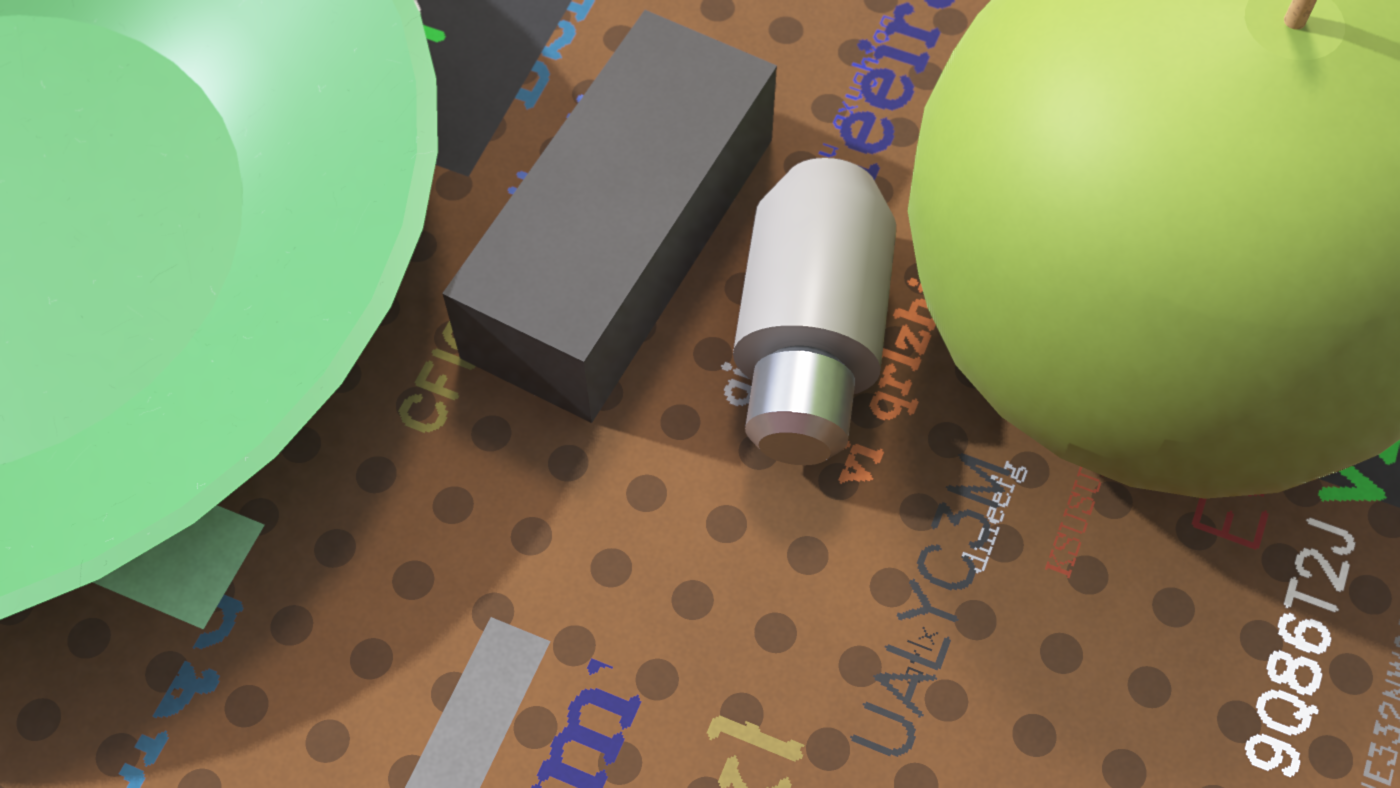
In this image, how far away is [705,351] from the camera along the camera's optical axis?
253 millimetres

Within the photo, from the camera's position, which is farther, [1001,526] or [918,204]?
[1001,526]

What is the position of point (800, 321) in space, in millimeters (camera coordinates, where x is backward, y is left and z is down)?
(-230, -14, -10)

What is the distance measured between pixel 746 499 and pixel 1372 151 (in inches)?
3.89

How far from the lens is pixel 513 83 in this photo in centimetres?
27.6

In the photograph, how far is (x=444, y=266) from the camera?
0.260 meters

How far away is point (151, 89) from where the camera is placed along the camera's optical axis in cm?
27.1

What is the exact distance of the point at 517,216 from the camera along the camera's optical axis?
0.790ft

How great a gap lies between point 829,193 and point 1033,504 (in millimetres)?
54

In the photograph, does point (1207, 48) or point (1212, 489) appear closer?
point (1207, 48)

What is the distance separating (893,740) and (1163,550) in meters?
0.049

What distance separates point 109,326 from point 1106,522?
152 mm

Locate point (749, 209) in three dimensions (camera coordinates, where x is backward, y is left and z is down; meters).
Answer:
(-0.265, -0.008, -0.030)

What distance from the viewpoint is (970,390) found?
24.9 cm

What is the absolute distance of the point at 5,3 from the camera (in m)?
0.278

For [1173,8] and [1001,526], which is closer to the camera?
[1173,8]

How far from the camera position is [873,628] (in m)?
0.232

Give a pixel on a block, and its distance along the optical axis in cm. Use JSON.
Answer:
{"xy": [613, 215], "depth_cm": 24.1}
